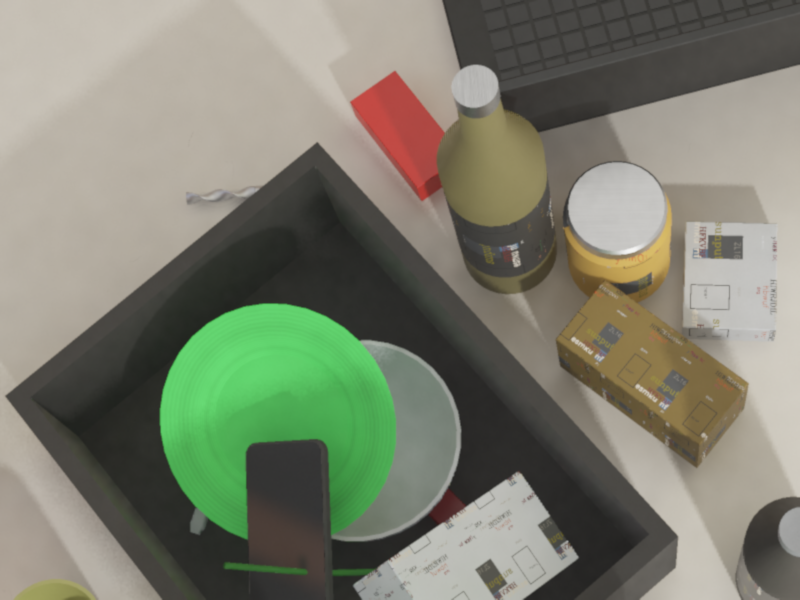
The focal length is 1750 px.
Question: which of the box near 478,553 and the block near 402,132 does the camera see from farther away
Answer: I think the block.

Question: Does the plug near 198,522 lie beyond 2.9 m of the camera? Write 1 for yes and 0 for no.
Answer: 0

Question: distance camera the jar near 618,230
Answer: Estimated at 1.28 m.

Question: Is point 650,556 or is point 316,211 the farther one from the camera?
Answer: My answer is point 316,211.

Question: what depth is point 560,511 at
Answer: It's about 1.33 m away.

